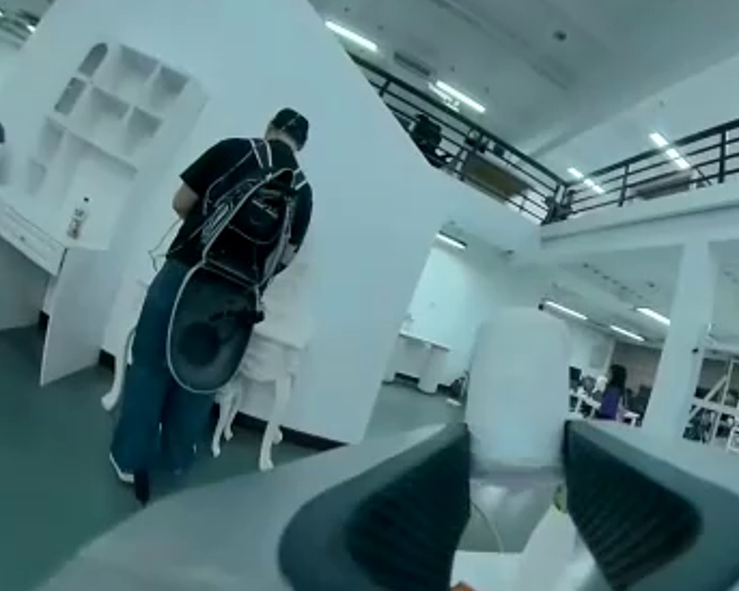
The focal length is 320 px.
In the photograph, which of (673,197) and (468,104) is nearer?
(673,197)

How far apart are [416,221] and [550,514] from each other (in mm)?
2037

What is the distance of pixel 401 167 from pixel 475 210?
1.868m

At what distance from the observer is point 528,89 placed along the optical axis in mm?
4826

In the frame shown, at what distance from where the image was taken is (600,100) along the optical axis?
3.453m

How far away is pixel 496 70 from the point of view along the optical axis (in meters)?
4.851

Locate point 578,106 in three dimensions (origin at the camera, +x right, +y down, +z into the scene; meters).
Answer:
(3.171, -3.134, 3.984)

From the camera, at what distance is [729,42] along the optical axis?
54.11 inches

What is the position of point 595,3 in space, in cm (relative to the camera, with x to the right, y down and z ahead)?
(266.7, -407.0, 264.9)

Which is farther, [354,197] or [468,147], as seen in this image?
[468,147]

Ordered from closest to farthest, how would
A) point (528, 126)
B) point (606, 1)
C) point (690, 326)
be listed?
1. point (690, 326)
2. point (606, 1)
3. point (528, 126)

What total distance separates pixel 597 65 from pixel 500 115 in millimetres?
2476

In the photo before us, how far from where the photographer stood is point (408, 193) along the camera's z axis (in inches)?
87.49

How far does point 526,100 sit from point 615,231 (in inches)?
166.61

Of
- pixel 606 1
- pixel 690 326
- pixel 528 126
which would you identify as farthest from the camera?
pixel 528 126

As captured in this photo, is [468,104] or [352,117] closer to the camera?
[352,117]

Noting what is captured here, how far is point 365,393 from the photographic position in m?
2.297

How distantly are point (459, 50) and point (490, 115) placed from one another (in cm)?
167.7

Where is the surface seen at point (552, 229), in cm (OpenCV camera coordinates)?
(216.2, -79.0, 344.1)

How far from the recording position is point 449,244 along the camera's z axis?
4688 mm

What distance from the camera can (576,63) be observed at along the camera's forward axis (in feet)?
12.279

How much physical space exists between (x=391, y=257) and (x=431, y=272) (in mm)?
2552

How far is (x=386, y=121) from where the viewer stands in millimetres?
2145
